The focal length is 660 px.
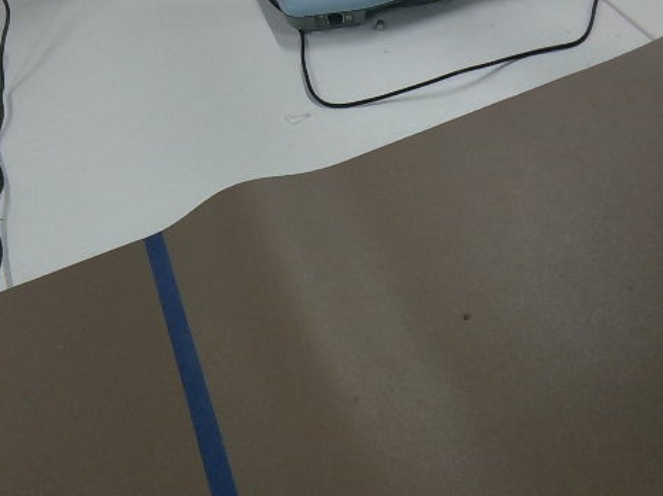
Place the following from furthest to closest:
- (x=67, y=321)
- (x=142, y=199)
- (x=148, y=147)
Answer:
(x=148, y=147)
(x=142, y=199)
(x=67, y=321)

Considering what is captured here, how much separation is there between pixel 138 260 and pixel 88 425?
0.294 ft

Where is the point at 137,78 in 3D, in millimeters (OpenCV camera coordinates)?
(-178, -155, 622)

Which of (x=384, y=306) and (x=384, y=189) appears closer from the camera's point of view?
(x=384, y=306)

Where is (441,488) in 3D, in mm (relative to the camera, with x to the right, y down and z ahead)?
(41, 90, 243)

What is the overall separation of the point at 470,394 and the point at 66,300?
0.203m

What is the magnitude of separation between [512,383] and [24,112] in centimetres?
52.9

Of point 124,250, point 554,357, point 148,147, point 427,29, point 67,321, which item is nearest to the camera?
point 554,357

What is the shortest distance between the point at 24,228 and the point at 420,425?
389mm

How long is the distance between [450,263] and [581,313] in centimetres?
6.2

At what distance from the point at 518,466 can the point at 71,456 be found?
0.601 feet

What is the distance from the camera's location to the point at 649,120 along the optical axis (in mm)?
343

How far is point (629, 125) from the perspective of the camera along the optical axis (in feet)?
1.124

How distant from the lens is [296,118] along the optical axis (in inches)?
21.76

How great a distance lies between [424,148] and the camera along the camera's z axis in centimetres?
35.7

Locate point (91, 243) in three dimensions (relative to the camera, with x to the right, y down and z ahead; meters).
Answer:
(-0.179, -0.003, 0.501)

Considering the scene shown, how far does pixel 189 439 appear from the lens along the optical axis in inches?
10.77

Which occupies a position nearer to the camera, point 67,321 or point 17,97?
point 67,321

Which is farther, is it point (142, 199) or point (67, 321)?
point (142, 199)

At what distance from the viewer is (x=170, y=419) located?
28.1 centimetres

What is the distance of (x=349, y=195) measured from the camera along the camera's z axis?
0.345m

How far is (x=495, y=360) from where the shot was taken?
0.272 m

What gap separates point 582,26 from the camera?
22.34 inches
